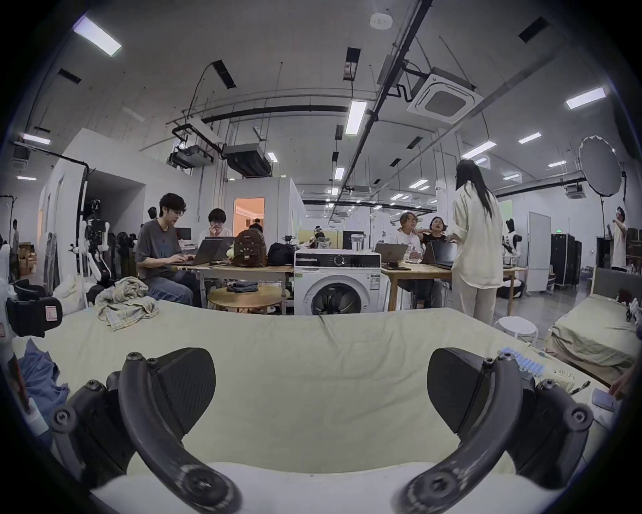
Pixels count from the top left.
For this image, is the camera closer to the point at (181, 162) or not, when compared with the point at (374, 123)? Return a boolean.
true
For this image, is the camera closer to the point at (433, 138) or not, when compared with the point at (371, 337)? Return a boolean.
false
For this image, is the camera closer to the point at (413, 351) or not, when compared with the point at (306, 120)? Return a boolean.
true
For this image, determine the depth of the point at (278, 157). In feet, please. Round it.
22
